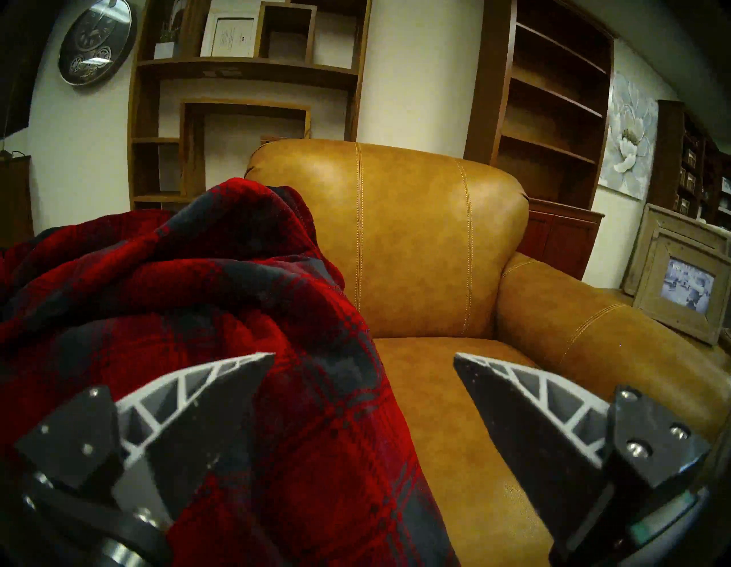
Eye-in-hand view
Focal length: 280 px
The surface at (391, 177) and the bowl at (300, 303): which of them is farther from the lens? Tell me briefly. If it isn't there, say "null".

null

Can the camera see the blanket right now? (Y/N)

Y.

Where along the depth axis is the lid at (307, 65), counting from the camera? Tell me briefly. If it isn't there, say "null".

null

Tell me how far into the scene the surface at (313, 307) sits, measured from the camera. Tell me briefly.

I'd estimate 213 mm.

